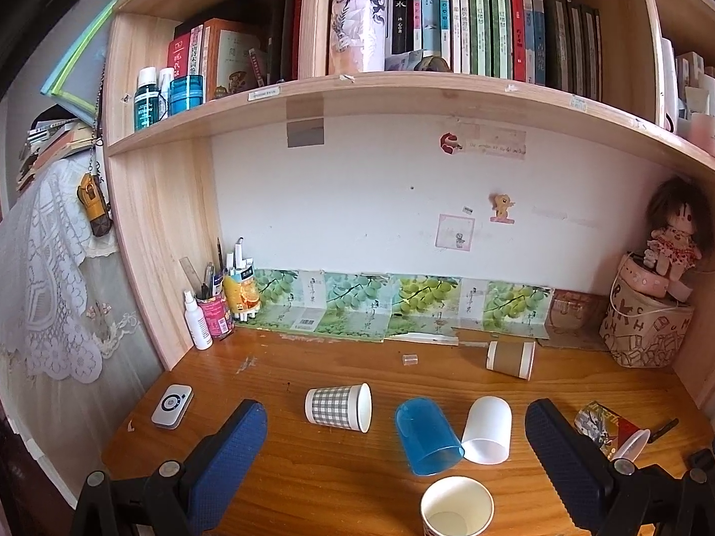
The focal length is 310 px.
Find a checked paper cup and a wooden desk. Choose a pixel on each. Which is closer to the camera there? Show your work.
Checked paper cup: pixel (337, 407), depth ≈ 41.1 cm
Wooden desk: pixel (312, 500), depth ≈ 33.6 cm
Depths: 33.6 < 41.1
Closer to the camera: wooden desk
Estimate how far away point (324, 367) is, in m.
0.564
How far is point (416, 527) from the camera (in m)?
0.309
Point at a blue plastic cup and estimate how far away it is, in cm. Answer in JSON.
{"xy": [428, 443], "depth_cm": 35.9}
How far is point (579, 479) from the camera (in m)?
0.067
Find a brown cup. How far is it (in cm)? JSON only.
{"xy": [511, 359], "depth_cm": 51.5}
